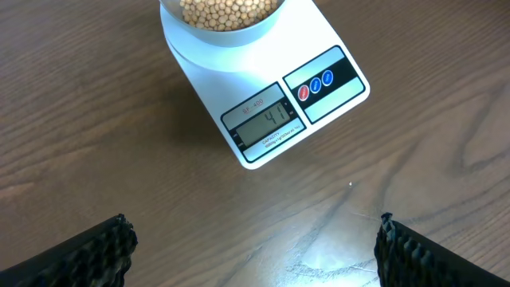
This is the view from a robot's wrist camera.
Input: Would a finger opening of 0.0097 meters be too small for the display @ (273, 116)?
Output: yep
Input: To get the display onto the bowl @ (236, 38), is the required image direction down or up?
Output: up
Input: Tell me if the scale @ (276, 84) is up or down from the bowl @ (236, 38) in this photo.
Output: down
